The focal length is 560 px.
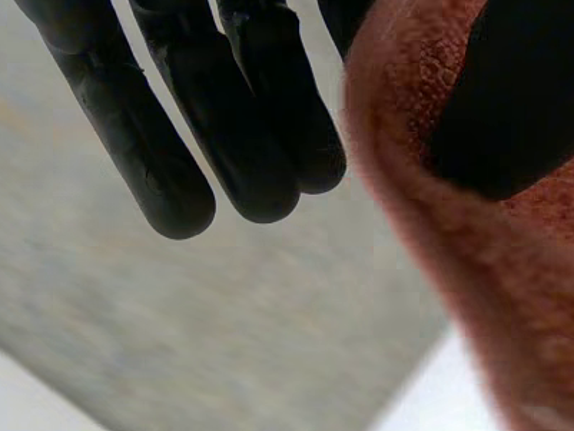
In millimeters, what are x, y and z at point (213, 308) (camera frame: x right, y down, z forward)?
(-90, 117, 708)

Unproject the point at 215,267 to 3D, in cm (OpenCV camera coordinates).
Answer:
(-8.8, 6.5, 70.8)

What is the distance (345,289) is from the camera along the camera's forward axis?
722 millimetres

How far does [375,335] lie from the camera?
726 millimetres

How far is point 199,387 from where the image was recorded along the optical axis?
70.8cm

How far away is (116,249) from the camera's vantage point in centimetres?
69.8

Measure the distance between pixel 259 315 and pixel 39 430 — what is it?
10.92 inches

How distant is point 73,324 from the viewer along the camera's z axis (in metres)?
0.69

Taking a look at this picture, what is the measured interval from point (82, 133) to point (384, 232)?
15.40 inches

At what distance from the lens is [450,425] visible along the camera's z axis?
0.57 metres

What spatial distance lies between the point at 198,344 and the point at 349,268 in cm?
21.3

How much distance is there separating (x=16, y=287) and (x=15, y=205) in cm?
9.7

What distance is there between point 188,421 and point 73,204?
302 millimetres

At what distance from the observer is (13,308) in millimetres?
689

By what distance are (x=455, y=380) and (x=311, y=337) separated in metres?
0.19

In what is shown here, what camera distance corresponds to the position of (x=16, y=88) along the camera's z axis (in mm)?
686

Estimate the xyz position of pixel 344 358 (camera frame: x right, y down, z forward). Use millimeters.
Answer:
(75, 186, 723)

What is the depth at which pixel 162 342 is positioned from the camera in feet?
2.31
